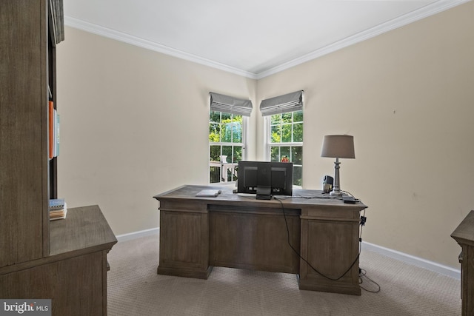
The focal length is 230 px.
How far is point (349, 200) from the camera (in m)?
2.021
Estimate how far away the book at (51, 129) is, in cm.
122.4
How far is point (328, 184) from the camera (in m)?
2.418
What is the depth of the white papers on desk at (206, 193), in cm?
224.8
